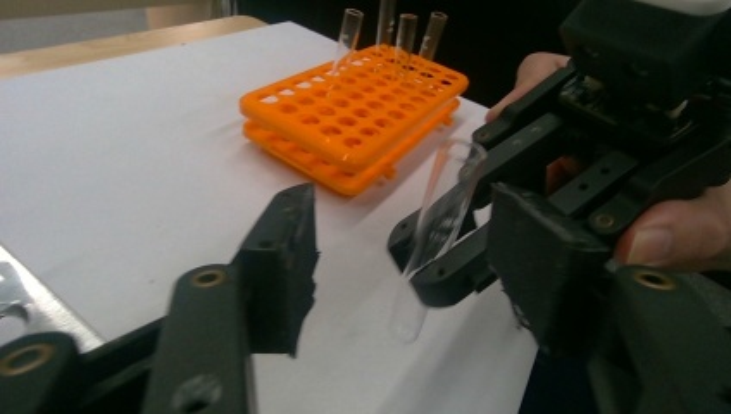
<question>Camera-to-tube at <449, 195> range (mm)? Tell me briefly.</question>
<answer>About 126 millimetres.</answer>
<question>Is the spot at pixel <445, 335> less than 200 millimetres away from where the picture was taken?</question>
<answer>No.</answer>
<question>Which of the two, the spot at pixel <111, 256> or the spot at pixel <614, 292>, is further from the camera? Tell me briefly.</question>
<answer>Farther: the spot at pixel <111, 256></answer>
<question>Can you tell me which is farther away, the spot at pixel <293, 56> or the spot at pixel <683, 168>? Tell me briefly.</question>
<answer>It would be the spot at pixel <293, 56>.</answer>
